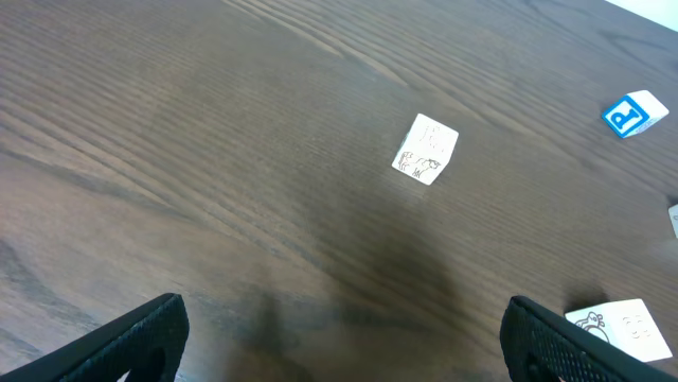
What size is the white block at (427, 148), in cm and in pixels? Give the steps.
Physical size ≈ 4.0 cm
Edges: (413, 177), (440, 123)
Apparent size = √((440 - 413)² + (177 - 123)²) = 60 px
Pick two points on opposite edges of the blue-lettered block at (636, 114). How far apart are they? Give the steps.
Physical size ≈ 3.5 cm
Edges: (622, 97), (647, 128)
Apparent size = √((647 - 622)² + (128 - 97)²) = 40 px
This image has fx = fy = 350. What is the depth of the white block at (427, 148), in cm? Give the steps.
Distance from the camera = focal length × physical size / apparent size = 350 × 4.0 / 60 = 23.3 cm
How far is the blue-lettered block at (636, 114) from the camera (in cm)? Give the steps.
Distance from the camera = focal length × physical size / apparent size = 350 × 3.5 / 40 = 30.6 cm
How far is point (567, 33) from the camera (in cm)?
40.0
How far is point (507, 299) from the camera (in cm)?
21.0
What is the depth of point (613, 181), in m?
0.286
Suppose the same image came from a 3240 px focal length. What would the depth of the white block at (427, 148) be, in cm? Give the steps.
Distance from the camera = focal length × physical size / apparent size = 3240 × 4.0 / 60 = 216.0 cm
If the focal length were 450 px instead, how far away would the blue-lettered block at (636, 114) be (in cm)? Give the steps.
Distance from the camera = focal length × physical size / apparent size = 450 × 3.5 / 40 = 39.4 cm
